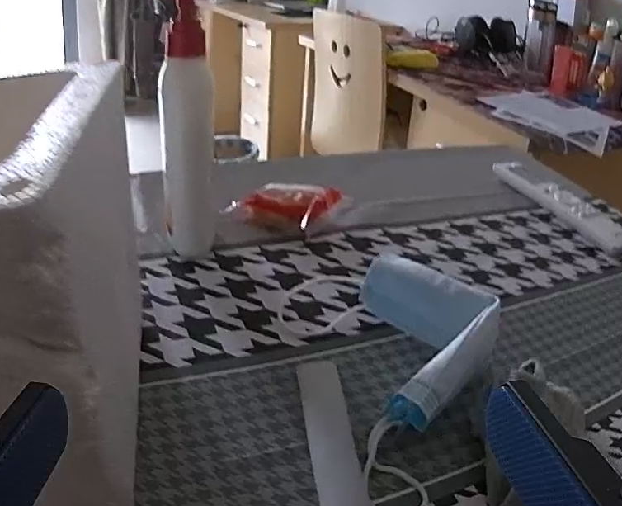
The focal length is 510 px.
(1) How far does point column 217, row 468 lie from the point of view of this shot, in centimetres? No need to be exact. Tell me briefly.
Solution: 23 cm from the camera.
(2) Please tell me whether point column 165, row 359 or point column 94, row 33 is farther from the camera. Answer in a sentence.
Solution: Point column 94, row 33 is farther.
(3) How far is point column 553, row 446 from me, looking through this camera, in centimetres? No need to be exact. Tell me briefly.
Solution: About 8 cm from the camera.
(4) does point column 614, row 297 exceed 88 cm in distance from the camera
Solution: Nope.
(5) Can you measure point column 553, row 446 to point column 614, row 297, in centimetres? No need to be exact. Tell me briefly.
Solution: About 36 cm apart.
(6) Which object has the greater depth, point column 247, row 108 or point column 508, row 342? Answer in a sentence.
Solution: It would be point column 247, row 108.
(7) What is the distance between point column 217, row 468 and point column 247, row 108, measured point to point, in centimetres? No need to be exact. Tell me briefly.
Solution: Looks like 205 cm.
